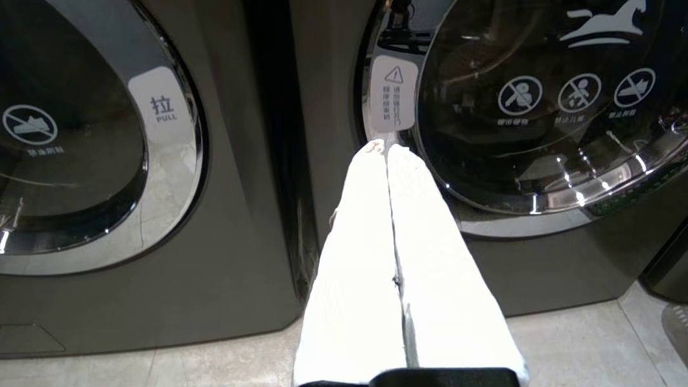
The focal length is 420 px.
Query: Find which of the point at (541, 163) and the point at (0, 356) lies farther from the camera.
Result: The point at (0, 356)
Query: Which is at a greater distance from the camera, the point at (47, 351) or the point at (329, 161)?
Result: The point at (47, 351)
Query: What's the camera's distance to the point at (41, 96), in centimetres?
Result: 48.0 cm
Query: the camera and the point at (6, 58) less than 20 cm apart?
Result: No
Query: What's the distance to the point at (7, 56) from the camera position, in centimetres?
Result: 44.6 cm
